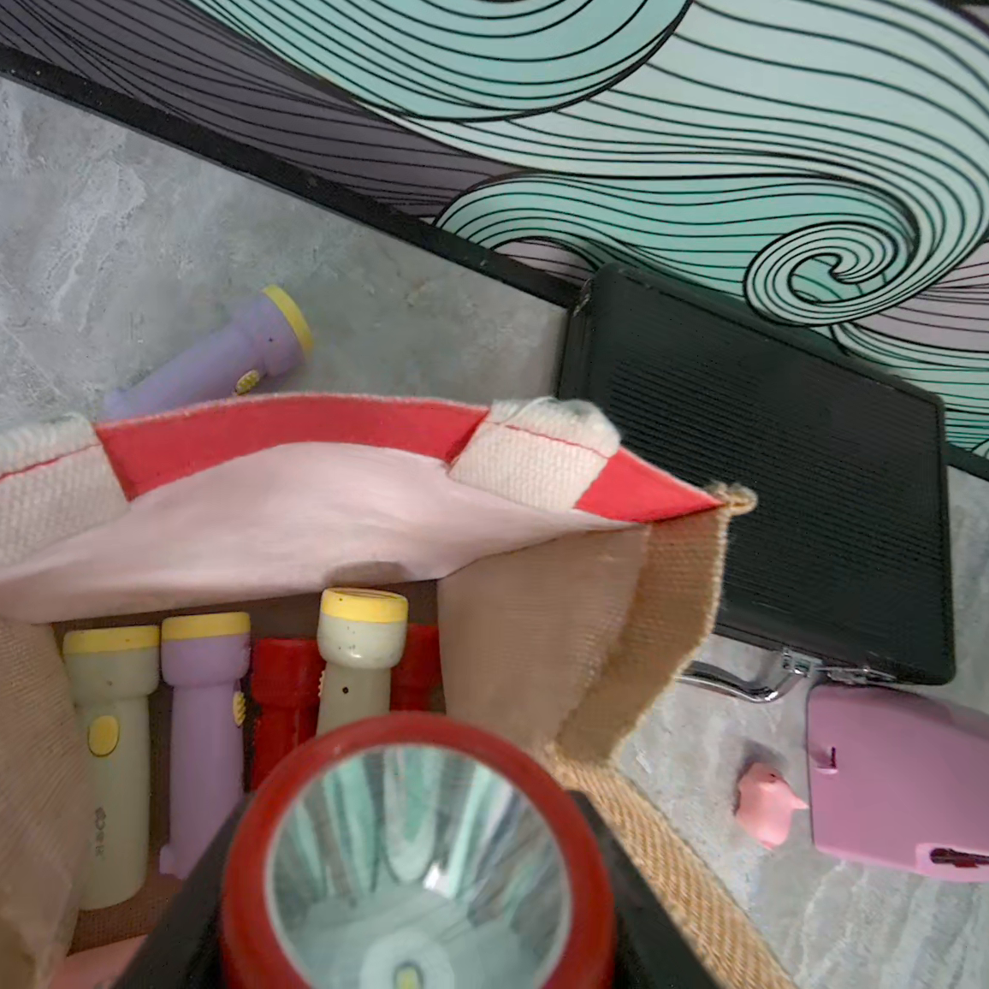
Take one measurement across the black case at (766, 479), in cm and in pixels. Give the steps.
Real span: about 22.0 cm
Edge pixels: (723, 633), (809, 330)
Apparent span = sqrt((809 - 723)^2 + (633 - 330)^2) = 315 px
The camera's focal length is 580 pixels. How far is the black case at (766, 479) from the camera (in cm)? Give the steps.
Distance from the camera = focal length * real span / apparent span = 580 * 22.0 / 315 = 40.5 cm
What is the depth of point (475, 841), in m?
0.078
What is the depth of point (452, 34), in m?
0.342
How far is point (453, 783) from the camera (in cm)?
8.0
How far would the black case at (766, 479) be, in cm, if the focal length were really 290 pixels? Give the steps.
Distance from the camera = focal length * real span / apparent span = 290 * 22.0 / 315 = 20.3 cm
